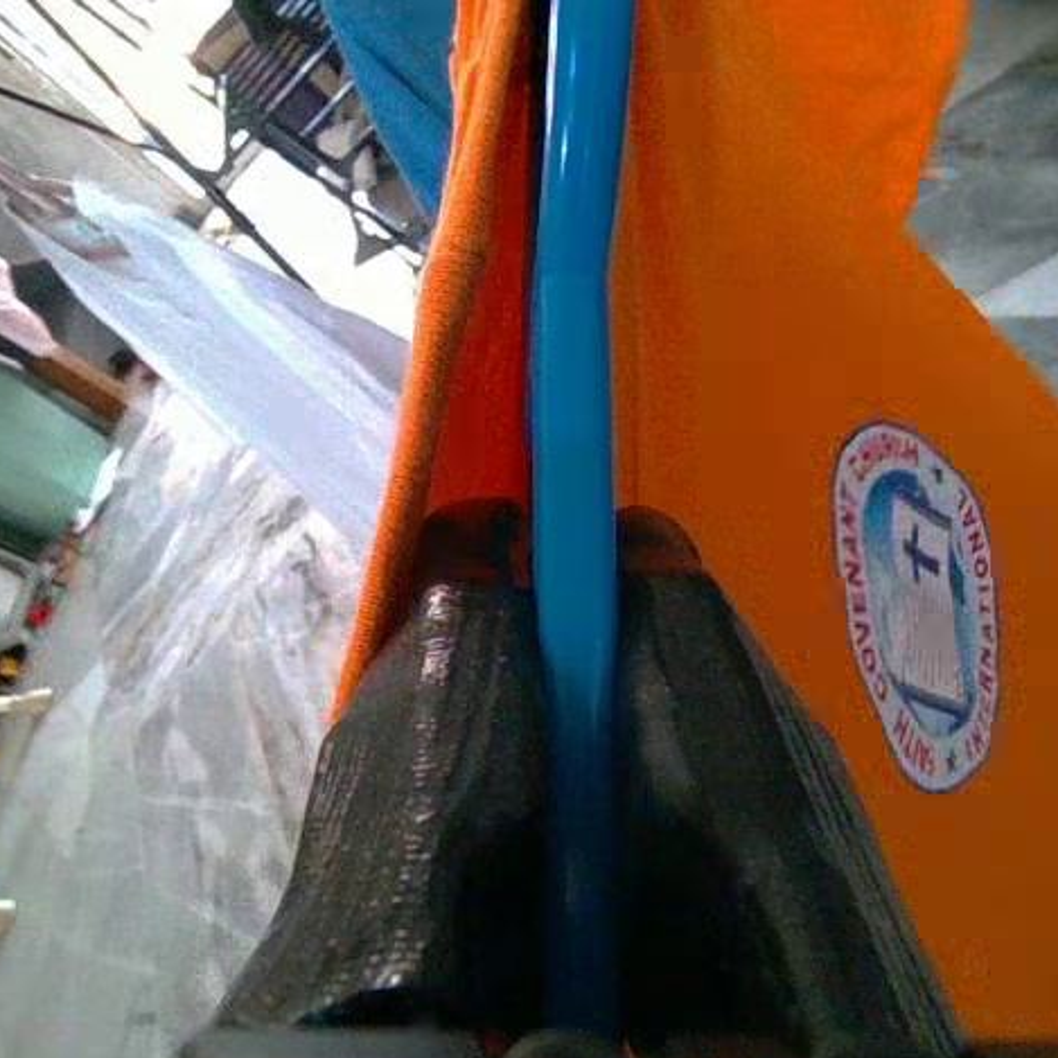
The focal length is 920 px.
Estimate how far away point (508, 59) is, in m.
0.089
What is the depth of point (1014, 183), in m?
0.958
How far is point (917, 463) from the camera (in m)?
0.174
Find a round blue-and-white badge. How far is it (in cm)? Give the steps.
Pixel: (919, 605)
Opposite edges: (899, 425), (939, 793)
Size in the image = sqrt((939 - 899)**2 + (793 - 425)**2) = 370 px
Actual size ~ 6.7 cm
Depth = focal length * actual size / size in the image = 920 * 6.7 / 370 = 16.7 cm
